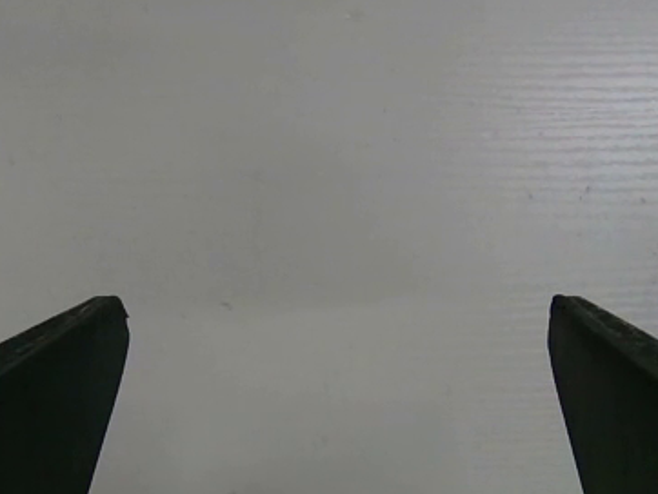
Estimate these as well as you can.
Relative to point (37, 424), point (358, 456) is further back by 6.2 inches.
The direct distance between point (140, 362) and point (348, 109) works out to 5.1 inches.
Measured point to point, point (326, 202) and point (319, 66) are 2.2 inches apart.
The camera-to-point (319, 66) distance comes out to 11.3 inches.
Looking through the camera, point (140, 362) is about 11.3 inches away.
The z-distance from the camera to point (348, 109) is 11.2 inches.
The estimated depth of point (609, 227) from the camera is 10.4 inches.
